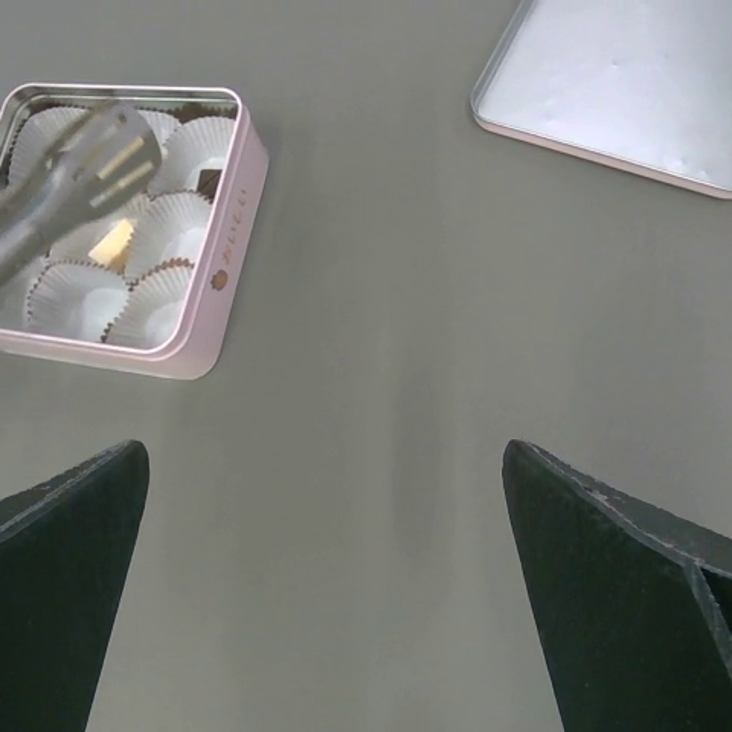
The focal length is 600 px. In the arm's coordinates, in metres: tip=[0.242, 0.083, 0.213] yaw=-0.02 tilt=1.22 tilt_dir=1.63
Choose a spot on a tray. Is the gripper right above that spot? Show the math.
Tray: at (679, 92)
Going straight down, the gripper lands at: (400, 522)
Offset right in the picture ≈ 0.184 m
Offset up in the picture ≈ 0.260 m
Picture right, in the arm's axes = (cos(yaw), sin(yaw)) = (cos(-0.02), sin(-0.02)) = (1.000, -0.020)
Picture up, in the arm's axes = (-sin(yaw), cos(yaw)) = (0.020, 1.000)
Move = offset right × picture right + offset up × picture up = 0.184 × (1.000, -0.020) + 0.260 × (0.020, 1.000) = (0.189, 0.256) m
Goal = tip + move = (0.242, 0.083) + (0.189, 0.256) = (0.431, 0.339) m
Length of the move = √(0.189² + 0.256²) = 0.318 m
Lined up (within 0.02 m)? 0.318 ≥ 0.02, so no
